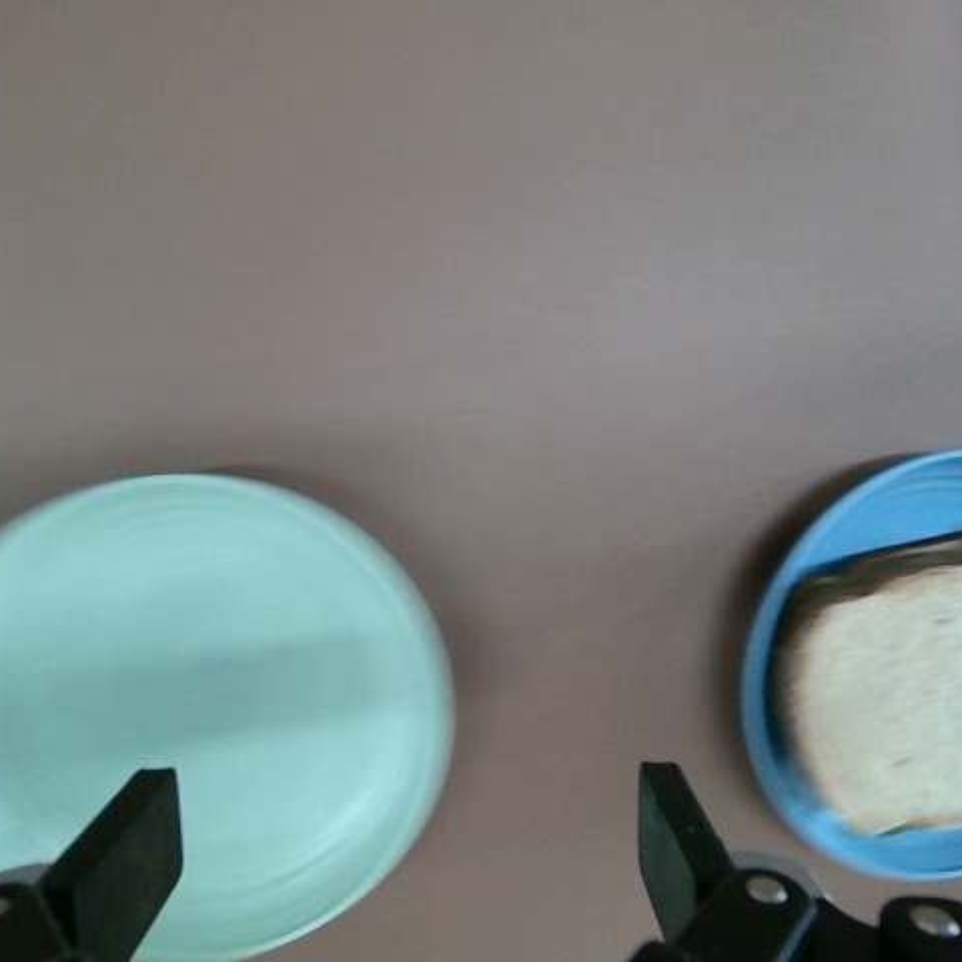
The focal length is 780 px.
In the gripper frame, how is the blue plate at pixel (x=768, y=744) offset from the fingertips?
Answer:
Right: 14.6 cm / down: 6.7 cm / forward: 17.4 cm.
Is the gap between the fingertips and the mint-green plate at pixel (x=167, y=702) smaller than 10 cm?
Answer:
No.
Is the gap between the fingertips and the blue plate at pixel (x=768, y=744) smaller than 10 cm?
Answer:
No.
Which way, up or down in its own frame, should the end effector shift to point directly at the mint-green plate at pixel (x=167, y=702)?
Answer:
Down.
